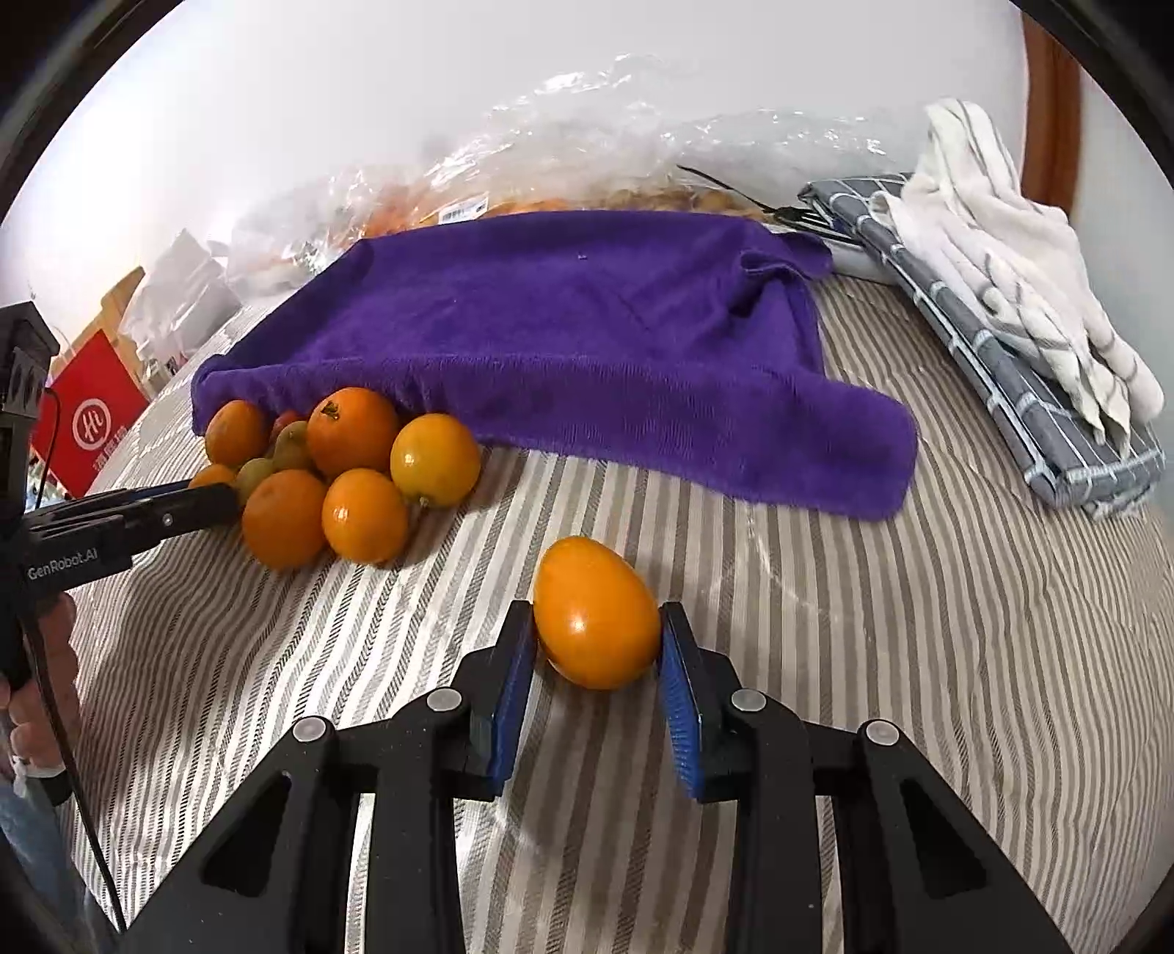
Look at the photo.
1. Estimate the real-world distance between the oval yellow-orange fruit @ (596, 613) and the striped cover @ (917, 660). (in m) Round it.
0.10 metres
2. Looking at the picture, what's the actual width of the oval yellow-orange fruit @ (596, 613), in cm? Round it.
3 centimetres
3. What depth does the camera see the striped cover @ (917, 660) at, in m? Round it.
0.11 metres
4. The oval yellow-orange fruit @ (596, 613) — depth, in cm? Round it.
10 centimetres
